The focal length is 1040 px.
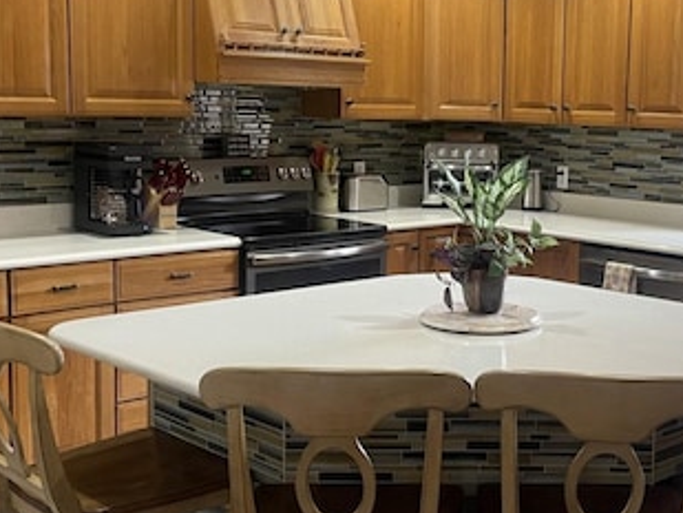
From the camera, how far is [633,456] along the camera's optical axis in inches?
70.2

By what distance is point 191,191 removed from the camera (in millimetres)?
4694

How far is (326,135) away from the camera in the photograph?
16.9ft

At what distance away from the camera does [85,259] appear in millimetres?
3752

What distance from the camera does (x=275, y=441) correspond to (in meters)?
2.33

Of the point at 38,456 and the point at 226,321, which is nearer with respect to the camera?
the point at 38,456

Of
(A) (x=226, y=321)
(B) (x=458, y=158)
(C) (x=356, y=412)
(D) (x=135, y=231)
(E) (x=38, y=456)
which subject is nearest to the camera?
(C) (x=356, y=412)

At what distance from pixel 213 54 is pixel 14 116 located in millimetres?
797

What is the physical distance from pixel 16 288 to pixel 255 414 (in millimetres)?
1529

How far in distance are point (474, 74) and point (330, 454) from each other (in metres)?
3.11

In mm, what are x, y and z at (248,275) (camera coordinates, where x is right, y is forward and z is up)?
(-352, 4133, -71)

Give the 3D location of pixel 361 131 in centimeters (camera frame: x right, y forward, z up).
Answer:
(10, 528, 63)

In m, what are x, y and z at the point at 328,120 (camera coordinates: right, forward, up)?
(-0.06, 5.05, 0.65)

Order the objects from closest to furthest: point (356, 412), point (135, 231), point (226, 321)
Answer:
point (356, 412)
point (226, 321)
point (135, 231)

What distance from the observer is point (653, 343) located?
2.40 m

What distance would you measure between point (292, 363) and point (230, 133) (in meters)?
2.72

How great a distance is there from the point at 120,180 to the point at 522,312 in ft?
6.70

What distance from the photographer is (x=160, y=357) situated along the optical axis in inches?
90.0

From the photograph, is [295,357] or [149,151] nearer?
[295,357]

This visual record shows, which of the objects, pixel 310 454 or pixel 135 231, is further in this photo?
pixel 135 231

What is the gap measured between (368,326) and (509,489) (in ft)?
2.63

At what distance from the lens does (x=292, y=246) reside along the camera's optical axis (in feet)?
13.9

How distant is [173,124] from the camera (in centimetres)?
462
